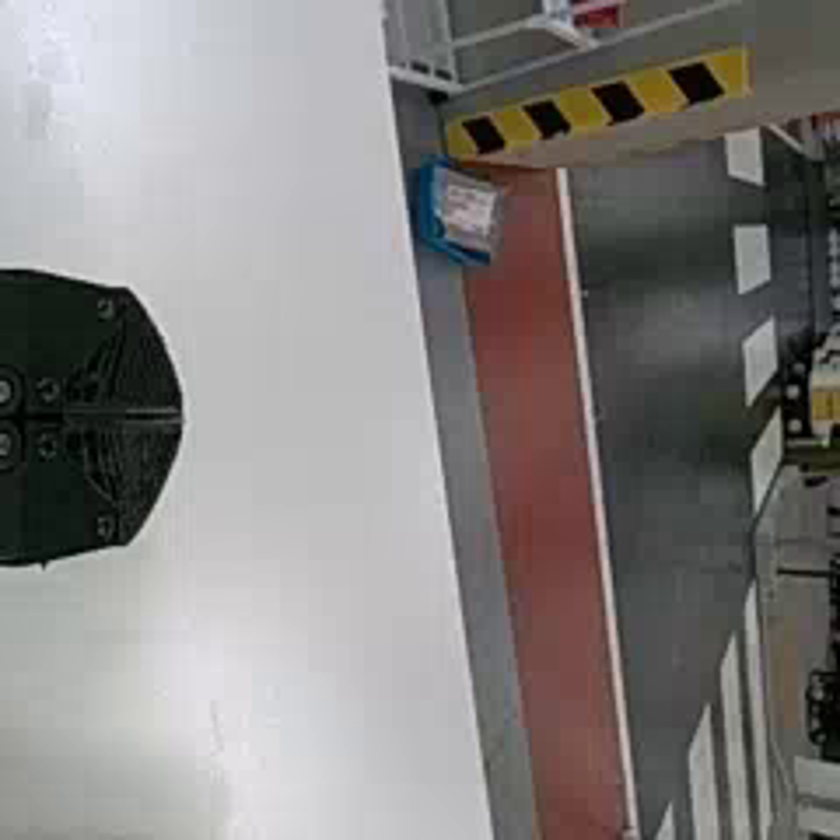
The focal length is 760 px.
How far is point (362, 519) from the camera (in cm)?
42.9
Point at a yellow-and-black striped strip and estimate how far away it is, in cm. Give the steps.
Pixel: (677, 85)
Endpoints: (450, 141), (746, 69)
Apparent size = √((746 − 450)² + (141 − 69)²) = 305 px
Physical size ≈ 77.4 cm
Distance from the camera = focal length × physical size ÷ apparent size = 760 × 77.4 ÷ 305 = 192.9 cm
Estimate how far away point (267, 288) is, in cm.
36.9
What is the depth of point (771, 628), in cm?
646.8
